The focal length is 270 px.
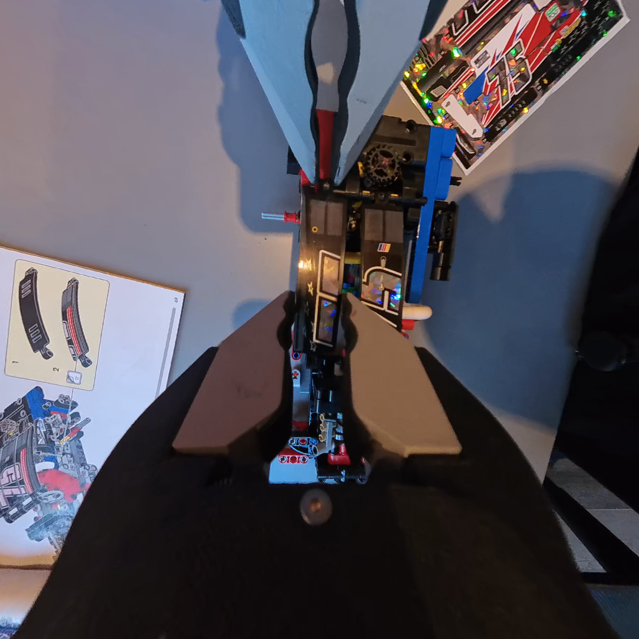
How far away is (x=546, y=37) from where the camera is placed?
19.4 centimetres

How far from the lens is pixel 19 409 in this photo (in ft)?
0.646

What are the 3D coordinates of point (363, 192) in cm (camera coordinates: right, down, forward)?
(2.4, -7.1, 14.9)

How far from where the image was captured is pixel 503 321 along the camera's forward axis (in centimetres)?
23.3

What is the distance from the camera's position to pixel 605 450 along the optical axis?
0.744 feet

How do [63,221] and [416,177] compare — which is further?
[63,221]

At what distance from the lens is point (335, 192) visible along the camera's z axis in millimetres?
145

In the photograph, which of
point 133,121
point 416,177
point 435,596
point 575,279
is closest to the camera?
point 435,596

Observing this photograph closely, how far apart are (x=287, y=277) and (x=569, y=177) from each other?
0.241m

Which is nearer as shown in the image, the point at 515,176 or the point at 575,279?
the point at 515,176

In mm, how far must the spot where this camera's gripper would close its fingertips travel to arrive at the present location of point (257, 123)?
131

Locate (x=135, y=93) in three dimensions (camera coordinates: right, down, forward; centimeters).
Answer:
(-11.9, -14.6, 17.3)

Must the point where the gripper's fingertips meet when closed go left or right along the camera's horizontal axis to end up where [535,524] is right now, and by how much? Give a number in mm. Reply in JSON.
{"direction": "right", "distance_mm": 41}

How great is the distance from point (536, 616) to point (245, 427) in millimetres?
60

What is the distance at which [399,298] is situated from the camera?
5.77 inches

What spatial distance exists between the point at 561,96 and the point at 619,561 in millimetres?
585

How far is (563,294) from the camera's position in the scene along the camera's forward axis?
234mm

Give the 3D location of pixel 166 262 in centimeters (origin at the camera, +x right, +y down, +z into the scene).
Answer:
(-11.1, -4.1, 19.4)

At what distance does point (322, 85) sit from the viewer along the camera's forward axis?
0.185 meters

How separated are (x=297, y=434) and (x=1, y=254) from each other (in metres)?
0.236

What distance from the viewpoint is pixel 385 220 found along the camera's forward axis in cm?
14.6

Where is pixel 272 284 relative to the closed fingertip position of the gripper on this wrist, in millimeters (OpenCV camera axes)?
(-36, -12, 53)

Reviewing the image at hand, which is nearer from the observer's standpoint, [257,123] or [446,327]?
[257,123]

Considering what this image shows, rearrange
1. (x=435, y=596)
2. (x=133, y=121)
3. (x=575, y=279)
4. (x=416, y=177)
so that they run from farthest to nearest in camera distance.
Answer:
(x=575, y=279), (x=133, y=121), (x=416, y=177), (x=435, y=596)

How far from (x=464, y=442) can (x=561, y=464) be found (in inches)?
63.87

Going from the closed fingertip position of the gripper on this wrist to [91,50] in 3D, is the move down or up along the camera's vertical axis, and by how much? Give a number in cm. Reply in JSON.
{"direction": "up", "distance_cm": 15.2}

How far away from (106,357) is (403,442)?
0.730 ft
